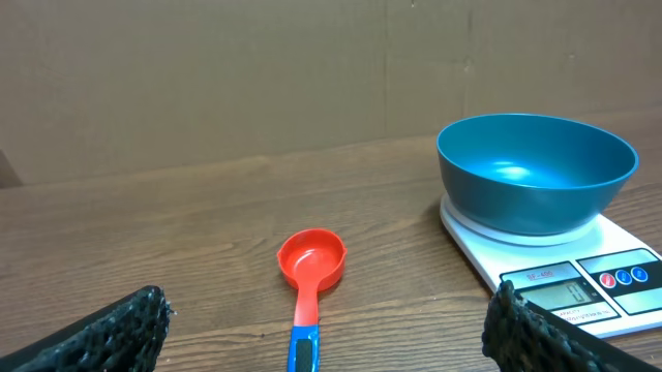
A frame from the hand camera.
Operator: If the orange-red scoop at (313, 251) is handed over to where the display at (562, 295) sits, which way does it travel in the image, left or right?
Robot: Right
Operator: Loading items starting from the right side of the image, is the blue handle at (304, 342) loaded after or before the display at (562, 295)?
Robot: After
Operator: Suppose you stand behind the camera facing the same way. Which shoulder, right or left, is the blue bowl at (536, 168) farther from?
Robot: Left
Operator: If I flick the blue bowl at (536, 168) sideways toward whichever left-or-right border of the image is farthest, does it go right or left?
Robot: Left
